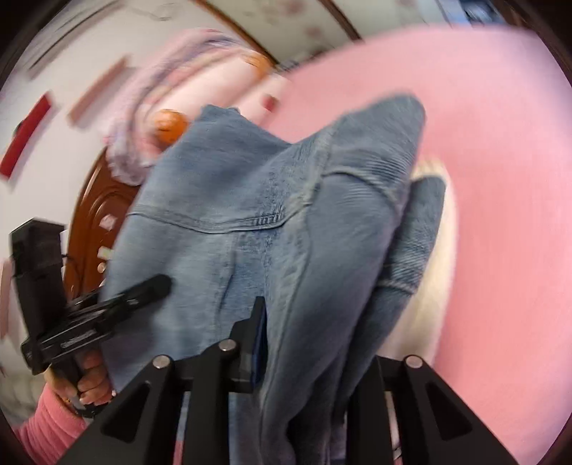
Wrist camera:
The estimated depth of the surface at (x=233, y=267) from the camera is fourteen centimetres.
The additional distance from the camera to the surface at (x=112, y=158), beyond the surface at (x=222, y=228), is thirty-six centimetres.
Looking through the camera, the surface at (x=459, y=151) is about nineteen centimetres away.
